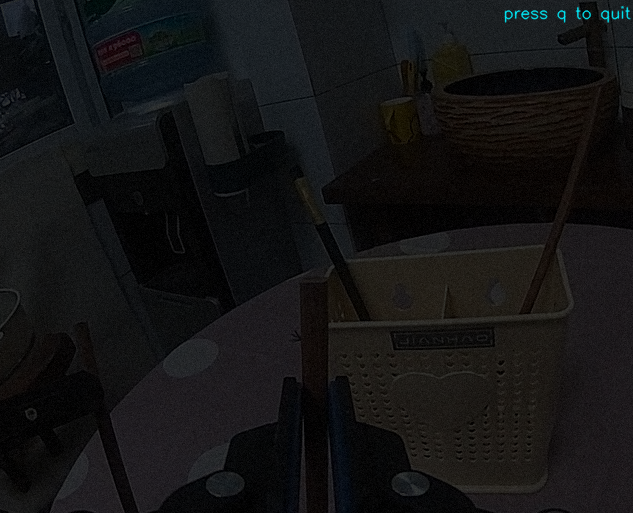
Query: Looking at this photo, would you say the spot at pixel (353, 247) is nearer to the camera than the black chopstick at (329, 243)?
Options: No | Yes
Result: No
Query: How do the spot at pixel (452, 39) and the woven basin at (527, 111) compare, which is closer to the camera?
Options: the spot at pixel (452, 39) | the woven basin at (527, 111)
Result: the woven basin at (527, 111)
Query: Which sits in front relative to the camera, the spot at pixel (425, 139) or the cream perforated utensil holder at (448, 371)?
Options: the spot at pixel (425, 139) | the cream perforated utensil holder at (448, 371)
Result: the cream perforated utensil holder at (448, 371)
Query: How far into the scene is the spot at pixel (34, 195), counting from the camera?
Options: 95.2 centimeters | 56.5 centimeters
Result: 95.2 centimeters
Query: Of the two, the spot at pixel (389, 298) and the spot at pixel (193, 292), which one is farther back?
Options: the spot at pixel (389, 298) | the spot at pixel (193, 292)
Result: the spot at pixel (193, 292)
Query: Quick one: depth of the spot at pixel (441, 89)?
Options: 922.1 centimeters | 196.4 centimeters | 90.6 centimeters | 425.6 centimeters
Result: 90.6 centimeters
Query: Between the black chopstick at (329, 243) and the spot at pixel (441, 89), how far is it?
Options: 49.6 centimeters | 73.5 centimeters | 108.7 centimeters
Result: 73.5 centimeters
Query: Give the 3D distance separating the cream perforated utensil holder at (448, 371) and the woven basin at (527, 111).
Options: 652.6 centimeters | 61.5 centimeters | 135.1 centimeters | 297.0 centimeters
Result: 61.5 centimeters
